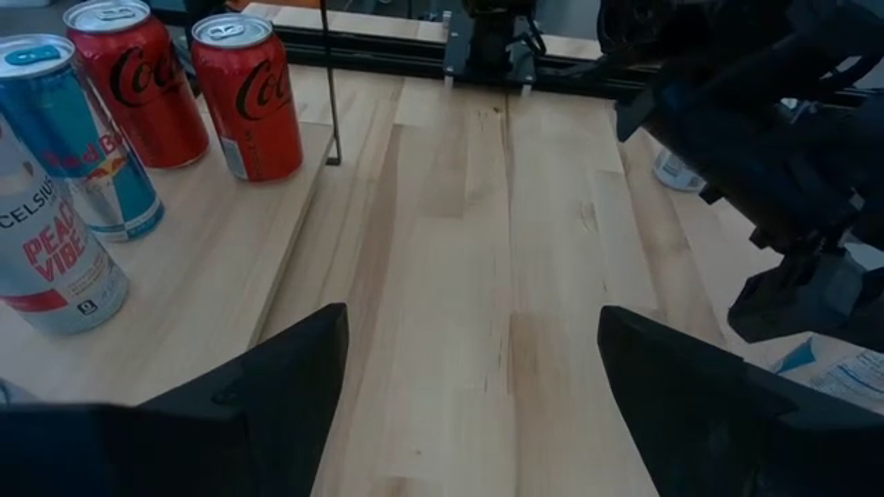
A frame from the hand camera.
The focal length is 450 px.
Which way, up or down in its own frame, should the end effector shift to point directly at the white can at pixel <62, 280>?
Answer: Down
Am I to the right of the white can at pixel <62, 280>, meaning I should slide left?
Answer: Yep
